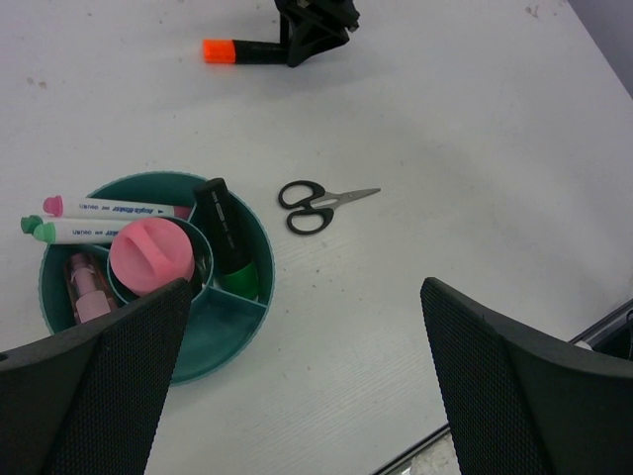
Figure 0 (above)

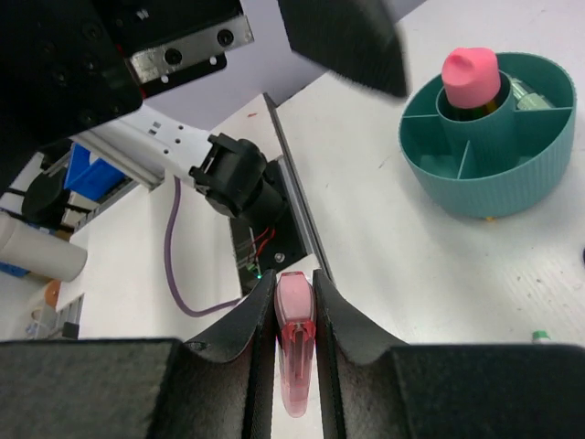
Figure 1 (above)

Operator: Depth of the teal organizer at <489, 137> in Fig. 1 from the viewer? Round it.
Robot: around 12 in
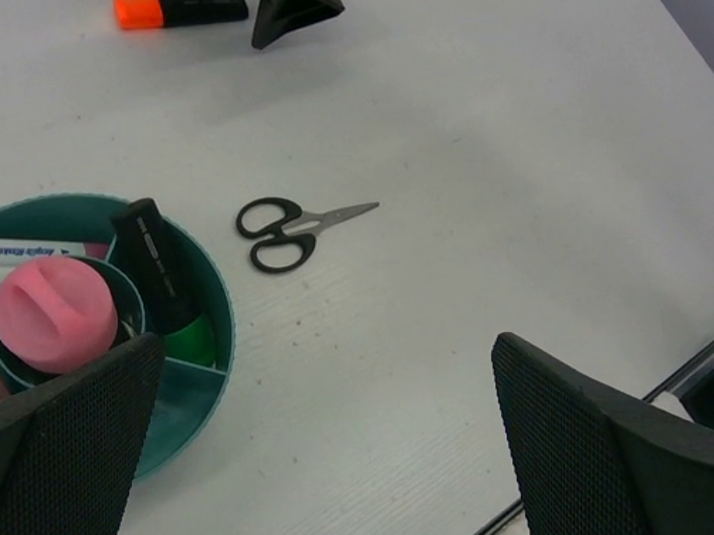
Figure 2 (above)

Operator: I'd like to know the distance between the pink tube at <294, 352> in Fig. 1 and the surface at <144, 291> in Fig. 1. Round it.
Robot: around 23 in
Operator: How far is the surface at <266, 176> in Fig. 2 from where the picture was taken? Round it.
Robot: around 17 in
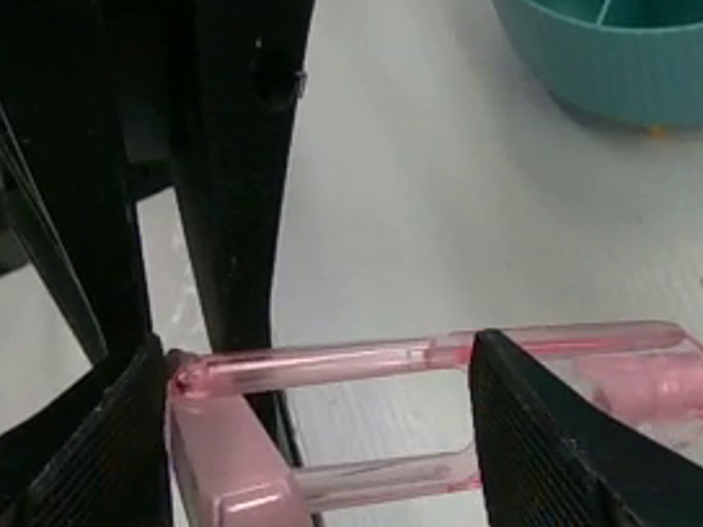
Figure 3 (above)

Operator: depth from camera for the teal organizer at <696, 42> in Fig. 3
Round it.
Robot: around 14 in
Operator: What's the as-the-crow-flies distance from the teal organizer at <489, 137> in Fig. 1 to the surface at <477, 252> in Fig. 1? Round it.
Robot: around 5 in
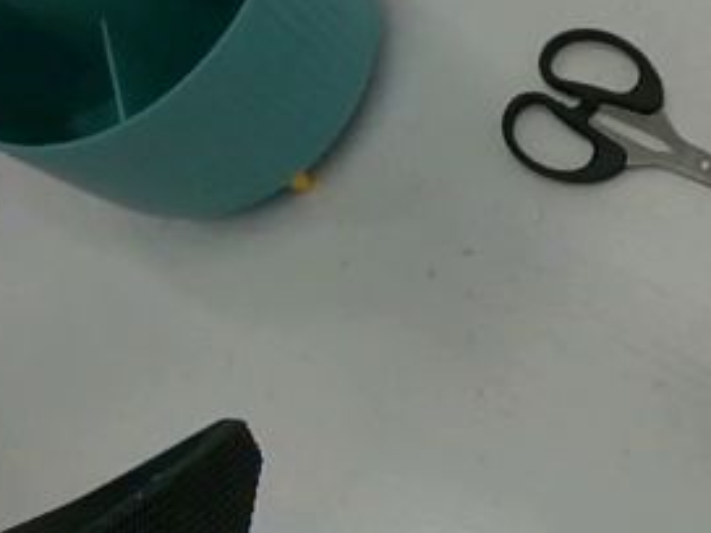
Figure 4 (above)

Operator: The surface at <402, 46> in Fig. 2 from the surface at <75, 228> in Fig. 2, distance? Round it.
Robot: around 14 in
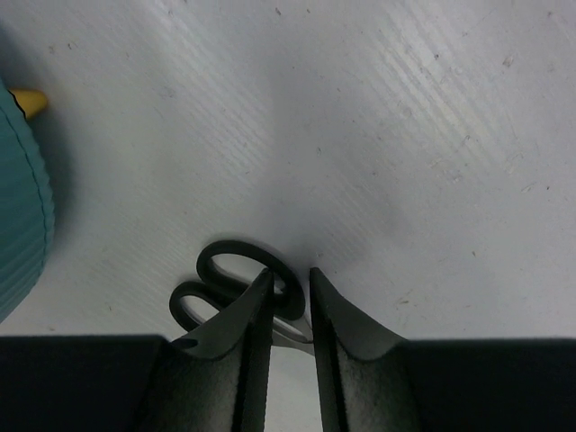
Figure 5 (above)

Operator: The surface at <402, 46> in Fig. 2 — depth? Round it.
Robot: around 20 in
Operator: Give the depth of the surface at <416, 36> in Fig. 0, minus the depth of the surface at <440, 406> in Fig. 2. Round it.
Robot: 5 in
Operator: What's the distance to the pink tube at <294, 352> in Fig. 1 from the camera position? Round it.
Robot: around 5 in
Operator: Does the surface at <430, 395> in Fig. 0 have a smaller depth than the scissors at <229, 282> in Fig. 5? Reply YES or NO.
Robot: NO
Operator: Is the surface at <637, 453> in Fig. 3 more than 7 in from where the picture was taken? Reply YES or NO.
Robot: NO
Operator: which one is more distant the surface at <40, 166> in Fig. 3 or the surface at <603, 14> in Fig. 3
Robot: the surface at <603, 14> in Fig. 3
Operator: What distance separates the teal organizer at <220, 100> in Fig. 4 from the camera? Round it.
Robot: around 14 in
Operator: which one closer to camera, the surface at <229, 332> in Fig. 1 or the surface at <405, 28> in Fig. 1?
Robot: the surface at <229, 332> in Fig. 1
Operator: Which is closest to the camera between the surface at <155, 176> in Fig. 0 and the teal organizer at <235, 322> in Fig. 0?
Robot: the surface at <155, 176> in Fig. 0
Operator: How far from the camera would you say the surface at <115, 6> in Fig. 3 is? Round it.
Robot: around 6 in
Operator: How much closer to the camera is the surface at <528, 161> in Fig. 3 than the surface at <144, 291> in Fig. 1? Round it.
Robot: 7 in
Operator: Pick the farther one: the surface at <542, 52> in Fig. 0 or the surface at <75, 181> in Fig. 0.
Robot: the surface at <542, 52> in Fig. 0
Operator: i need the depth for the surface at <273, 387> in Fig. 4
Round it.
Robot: around 16 in
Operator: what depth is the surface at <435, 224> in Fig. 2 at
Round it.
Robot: around 18 in
